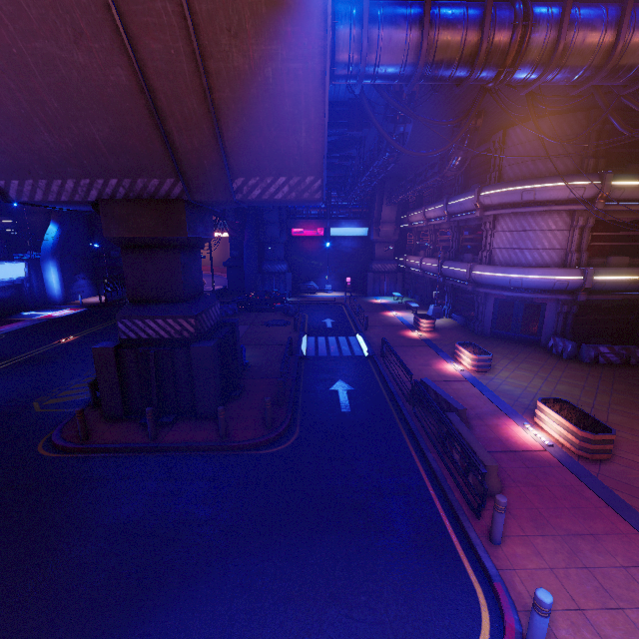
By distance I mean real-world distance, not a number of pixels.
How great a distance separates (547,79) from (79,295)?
39020mm

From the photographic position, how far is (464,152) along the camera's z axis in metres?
17.5

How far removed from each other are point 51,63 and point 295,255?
32.9 meters

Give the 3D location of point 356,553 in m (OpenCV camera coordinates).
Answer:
(0.77, 4.84, 6.61)

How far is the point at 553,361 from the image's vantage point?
16.6 meters

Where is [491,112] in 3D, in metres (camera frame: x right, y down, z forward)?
(9.02, -10.85, 16.73)

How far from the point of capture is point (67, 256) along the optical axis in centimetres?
3409

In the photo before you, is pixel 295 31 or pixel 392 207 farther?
pixel 392 207

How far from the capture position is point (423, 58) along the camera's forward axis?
26.9 feet

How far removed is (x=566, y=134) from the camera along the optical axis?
1641 cm

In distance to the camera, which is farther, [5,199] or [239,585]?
[5,199]

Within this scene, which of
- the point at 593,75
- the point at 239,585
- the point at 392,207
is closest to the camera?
the point at 239,585

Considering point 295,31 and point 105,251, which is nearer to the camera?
point 295,31

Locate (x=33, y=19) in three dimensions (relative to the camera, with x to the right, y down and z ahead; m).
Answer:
(-5.81, -6.09, 6.49)

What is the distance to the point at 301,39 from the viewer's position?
6832 mm

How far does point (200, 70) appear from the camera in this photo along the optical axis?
7215 millimetres

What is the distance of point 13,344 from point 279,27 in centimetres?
2452

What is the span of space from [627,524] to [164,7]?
14598 millimetres

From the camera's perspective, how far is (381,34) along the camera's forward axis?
809 cm

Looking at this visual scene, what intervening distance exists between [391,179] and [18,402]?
3323 cm

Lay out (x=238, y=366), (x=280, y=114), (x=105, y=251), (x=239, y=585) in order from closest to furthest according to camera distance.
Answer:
(x=239, y=585) < (x=280, y=114) < (x=238, y=366) < (x=105, y=251)

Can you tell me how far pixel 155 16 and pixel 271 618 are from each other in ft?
38.0

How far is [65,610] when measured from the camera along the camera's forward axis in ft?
18.4
